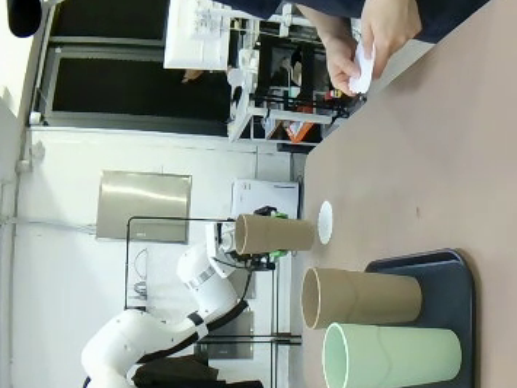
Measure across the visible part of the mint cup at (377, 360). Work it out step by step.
Actual size: about 17.2 cm
Edge pixels: (324, 360), (460, 360)
Apparent size = 460 - 324 = 136 px
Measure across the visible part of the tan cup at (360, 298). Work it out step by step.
Actual size: about 17.2 cm
Edge pixels: (302, 298), (421, 298)
Apparent size = 421 - 302 = 119 px
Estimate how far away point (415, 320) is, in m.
0.749
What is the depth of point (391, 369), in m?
0.594
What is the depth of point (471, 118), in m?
0.625
